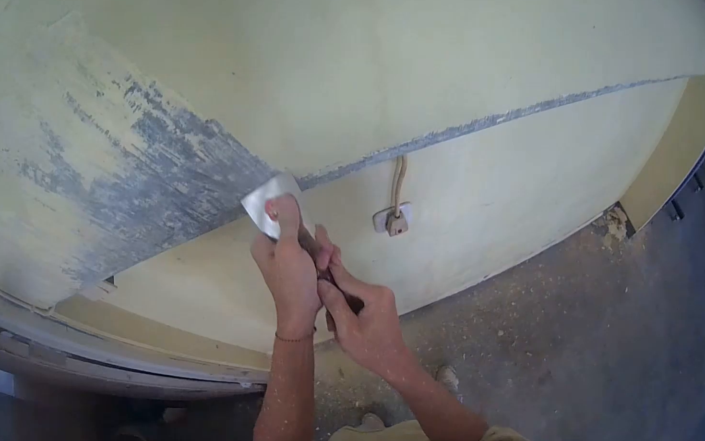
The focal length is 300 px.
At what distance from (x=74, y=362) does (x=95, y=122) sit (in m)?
0.712

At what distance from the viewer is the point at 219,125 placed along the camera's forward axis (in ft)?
0.720

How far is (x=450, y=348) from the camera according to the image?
4.332ft

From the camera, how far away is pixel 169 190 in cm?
25.2

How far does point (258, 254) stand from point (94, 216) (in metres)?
0.197

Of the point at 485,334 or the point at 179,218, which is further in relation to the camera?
the point at 485,334

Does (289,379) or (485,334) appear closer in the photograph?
(289,379)

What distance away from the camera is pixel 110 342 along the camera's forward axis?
512mm

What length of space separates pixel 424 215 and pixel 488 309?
3.414ft

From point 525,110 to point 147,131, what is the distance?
0.418 metres

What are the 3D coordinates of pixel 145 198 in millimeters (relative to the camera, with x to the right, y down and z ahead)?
(-210, -24, 248)

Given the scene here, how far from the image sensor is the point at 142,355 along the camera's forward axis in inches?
24.01

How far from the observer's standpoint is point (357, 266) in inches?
29.42

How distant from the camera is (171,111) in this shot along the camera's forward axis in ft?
0.618

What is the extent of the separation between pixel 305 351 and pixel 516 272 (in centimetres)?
149.0

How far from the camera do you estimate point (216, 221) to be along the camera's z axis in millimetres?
313

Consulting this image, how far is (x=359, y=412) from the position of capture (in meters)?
1.275

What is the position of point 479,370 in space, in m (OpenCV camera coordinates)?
(0.649, 0.725, 1.236)

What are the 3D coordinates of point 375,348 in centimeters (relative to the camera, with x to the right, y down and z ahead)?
(2.5, 12.5, 27.2)

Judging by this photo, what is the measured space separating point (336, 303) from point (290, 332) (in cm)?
5.5
